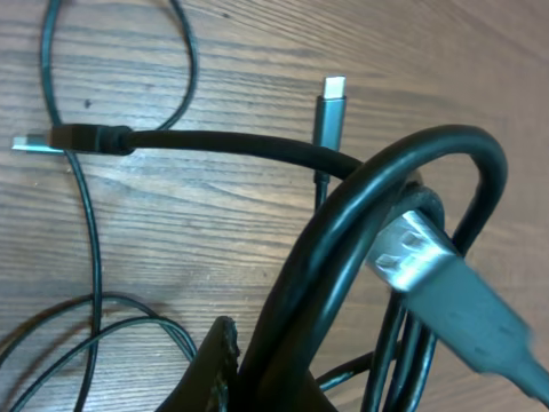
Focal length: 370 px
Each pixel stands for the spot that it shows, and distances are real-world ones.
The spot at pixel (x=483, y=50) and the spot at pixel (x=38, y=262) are 460 millimeters apart.
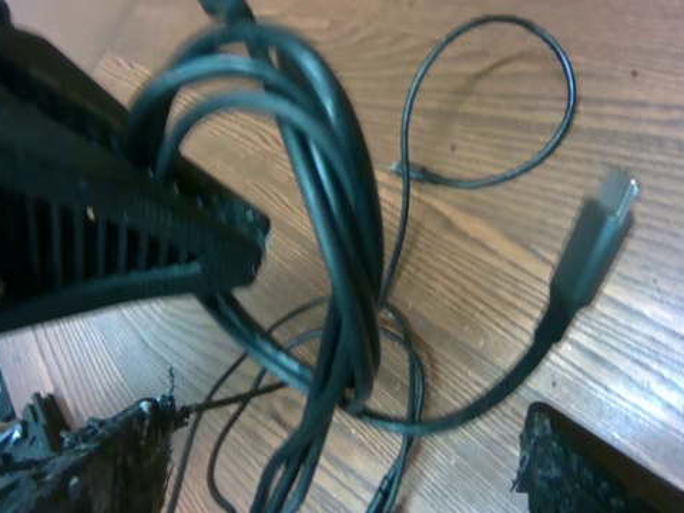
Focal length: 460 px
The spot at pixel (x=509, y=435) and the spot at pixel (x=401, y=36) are 325 millimeters apart.
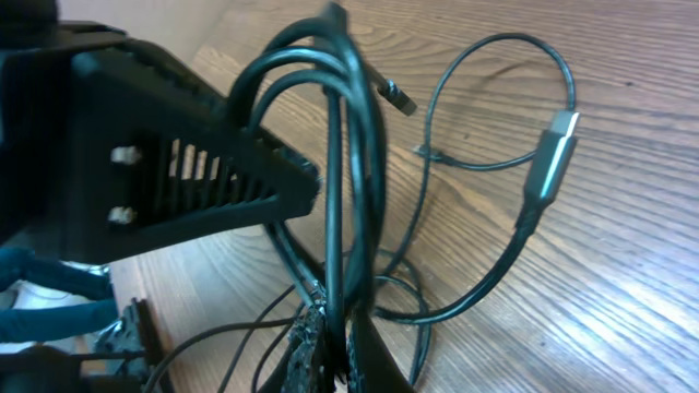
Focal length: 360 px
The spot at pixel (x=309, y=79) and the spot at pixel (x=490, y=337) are 222 millimeters apart.
